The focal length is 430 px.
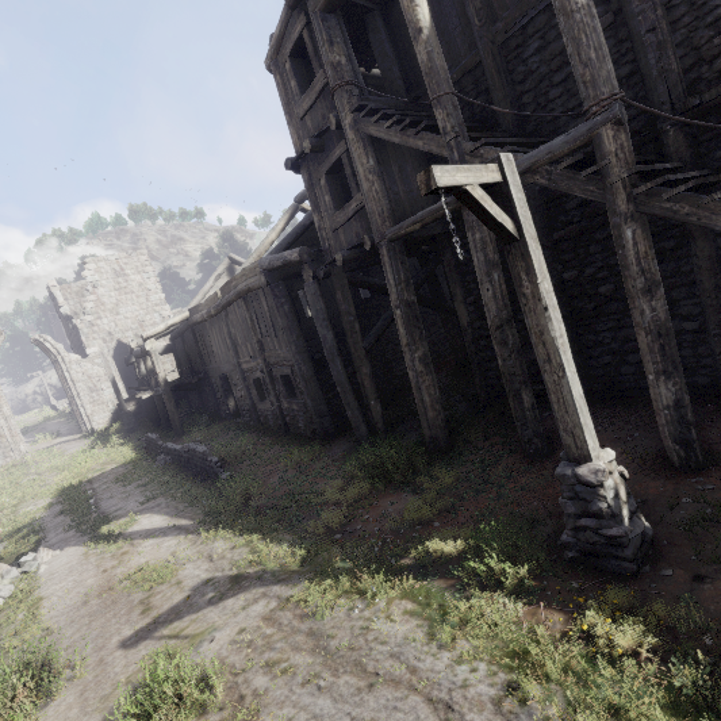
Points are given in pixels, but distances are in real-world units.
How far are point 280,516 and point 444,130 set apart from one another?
8006 millimetres

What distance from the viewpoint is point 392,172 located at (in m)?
9.89

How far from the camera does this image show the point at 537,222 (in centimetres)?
902

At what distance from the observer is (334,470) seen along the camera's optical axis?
35.5 feet

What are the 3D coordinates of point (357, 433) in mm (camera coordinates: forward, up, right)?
(11764, -2008, -84)

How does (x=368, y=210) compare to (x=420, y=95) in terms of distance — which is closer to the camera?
(x=368, y=210)

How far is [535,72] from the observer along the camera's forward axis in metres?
8.45

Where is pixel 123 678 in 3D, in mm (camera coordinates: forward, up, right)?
(5454, -4089, -3044)

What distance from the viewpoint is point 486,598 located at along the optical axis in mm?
5108

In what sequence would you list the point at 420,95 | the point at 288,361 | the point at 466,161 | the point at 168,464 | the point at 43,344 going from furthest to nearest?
1. the point at 43,344
2. the point at 168,464
3. the point at 288,361
4. the point at 420,95
5. the point at 466,161

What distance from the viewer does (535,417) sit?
805cm

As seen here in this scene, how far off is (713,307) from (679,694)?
621 centimetres

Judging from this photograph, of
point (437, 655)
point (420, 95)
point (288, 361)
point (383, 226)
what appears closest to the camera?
point (437, 655)

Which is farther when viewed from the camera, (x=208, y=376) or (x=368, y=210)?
(x=208, y=376)

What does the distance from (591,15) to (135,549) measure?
39.9 feet

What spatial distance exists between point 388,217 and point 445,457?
5390 millimetres

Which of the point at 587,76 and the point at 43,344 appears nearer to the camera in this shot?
the point at 587,76

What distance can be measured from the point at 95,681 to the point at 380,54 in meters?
13.0

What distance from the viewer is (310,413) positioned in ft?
45.3

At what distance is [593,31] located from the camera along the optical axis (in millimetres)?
5780

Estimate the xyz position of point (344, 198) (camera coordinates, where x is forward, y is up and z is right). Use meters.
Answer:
(10.97, 4.06, -0.42)

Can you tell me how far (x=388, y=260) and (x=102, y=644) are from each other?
27.7 ft

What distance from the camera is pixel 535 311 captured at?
489 cm
